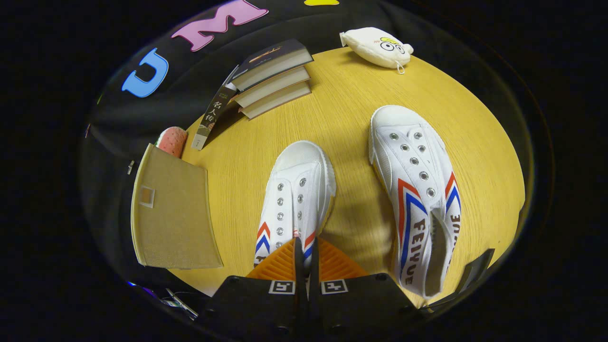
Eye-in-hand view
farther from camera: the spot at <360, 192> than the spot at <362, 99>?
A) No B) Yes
A)
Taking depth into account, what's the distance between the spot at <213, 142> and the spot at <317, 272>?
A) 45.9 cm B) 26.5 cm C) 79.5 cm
A)
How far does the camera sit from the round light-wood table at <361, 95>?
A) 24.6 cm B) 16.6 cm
A)
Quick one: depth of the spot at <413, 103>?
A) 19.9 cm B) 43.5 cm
A)
